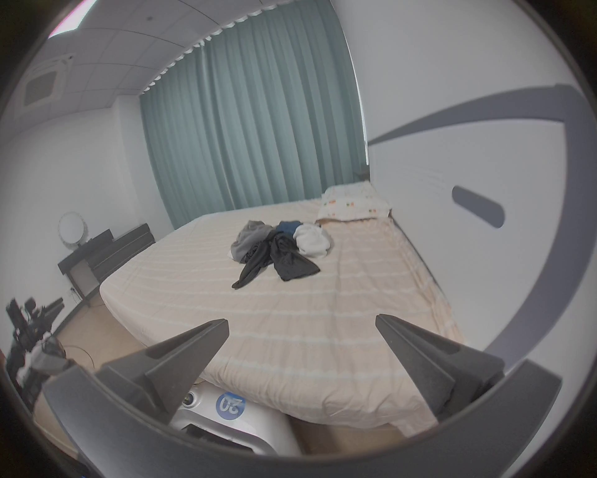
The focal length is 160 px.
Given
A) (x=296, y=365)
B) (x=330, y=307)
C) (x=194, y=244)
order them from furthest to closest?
(x=194, y=244), (x=330, y=307), (x=296, y=365)

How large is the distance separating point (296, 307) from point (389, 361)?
10.42 inches

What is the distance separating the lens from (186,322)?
42.3cm

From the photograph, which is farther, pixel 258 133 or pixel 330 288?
pixel 258 133

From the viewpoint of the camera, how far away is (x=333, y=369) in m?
0.26

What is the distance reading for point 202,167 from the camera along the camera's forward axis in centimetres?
193.3

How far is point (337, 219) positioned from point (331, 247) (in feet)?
0.84

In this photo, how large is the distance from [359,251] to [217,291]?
0.56 meters

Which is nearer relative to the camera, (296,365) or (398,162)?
(296,365)

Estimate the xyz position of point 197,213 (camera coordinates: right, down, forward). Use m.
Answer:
(-1.605, -0.421, 2.316)

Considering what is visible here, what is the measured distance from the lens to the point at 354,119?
134.3 cm

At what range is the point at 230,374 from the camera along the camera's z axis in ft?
0.94

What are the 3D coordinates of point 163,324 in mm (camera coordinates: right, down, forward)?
(-474, 298, 422)

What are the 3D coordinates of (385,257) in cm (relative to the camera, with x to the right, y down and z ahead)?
(32.0, 6.6, 54.6)

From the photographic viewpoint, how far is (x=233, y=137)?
1.65 m

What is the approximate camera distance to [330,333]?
0.34 metres

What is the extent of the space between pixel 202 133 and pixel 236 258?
2038 millimetres

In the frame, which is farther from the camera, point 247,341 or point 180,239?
point 180,239

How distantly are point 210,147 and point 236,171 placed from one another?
52.2 centimetres

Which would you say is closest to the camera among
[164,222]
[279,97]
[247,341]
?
[247,341]

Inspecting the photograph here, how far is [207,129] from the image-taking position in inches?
65.38

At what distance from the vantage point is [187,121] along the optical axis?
1639 millimetres

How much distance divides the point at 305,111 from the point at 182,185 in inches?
83.33
